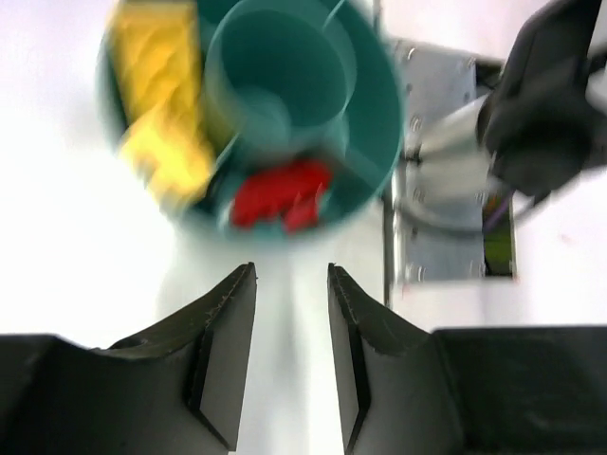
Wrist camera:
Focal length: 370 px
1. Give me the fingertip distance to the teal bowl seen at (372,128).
Approximately 11.9 centimetres
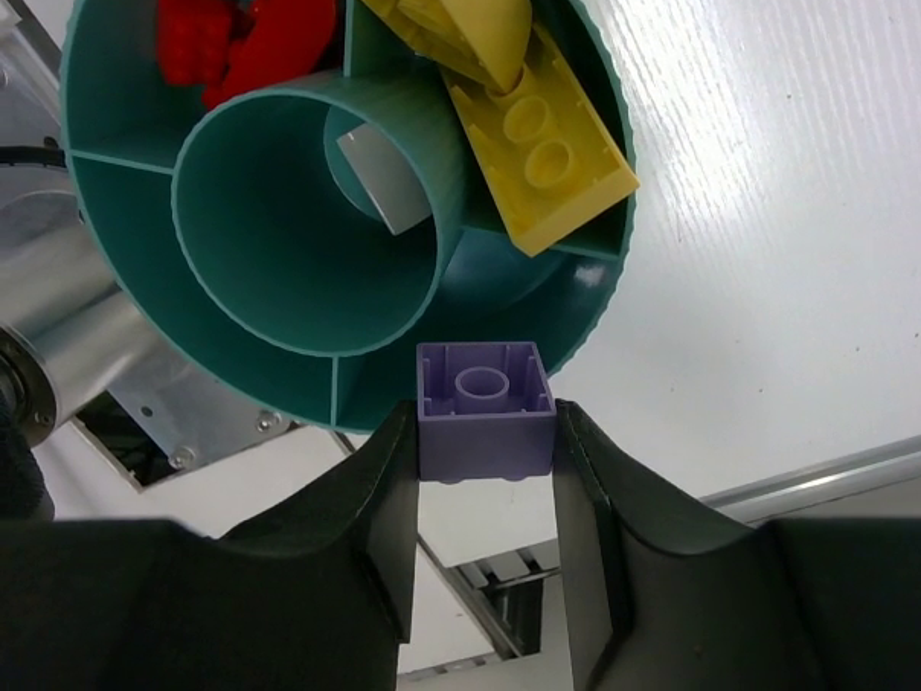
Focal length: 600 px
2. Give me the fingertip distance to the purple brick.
Approximately 1.1 centimetres
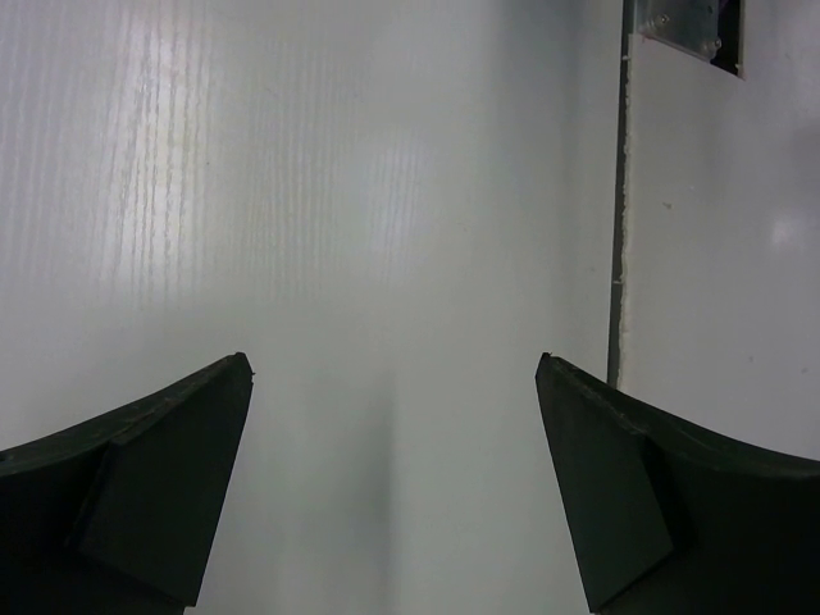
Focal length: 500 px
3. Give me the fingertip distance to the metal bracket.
Approximately 39.2 centimetres
